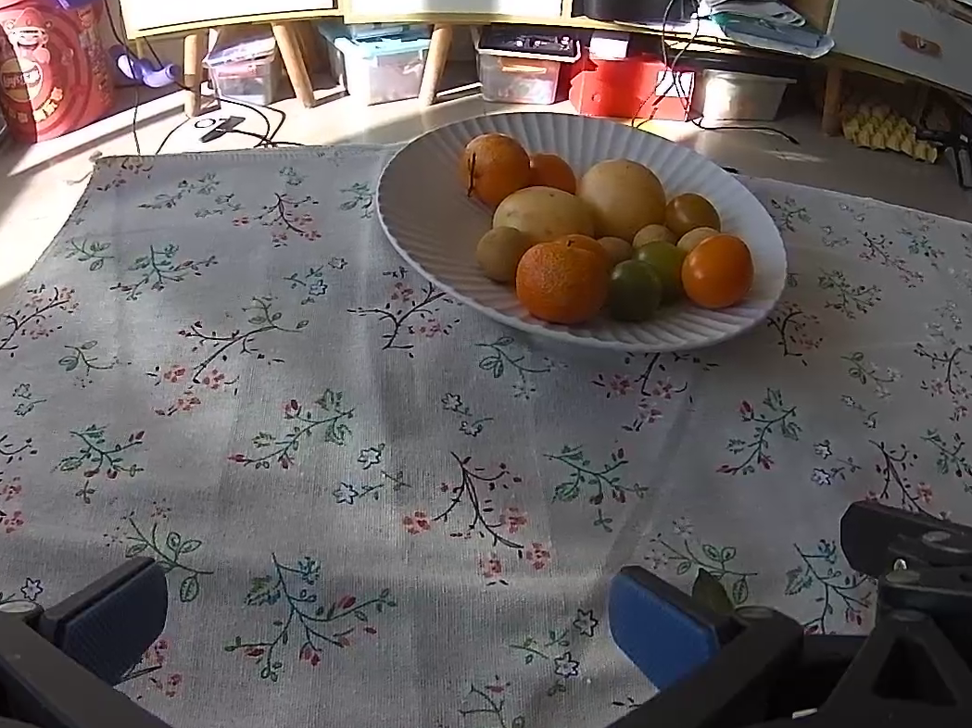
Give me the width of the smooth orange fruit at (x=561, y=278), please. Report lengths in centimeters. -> Around 3.7 cm.
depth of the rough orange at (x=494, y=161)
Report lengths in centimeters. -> Around 33.3 cm.
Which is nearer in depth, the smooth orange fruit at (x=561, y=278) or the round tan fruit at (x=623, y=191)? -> The smooth orange fruit.
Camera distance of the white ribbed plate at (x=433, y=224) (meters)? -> Around 0.330 m.
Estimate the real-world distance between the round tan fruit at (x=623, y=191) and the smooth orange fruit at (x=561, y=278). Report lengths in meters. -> Around 0.105 m.
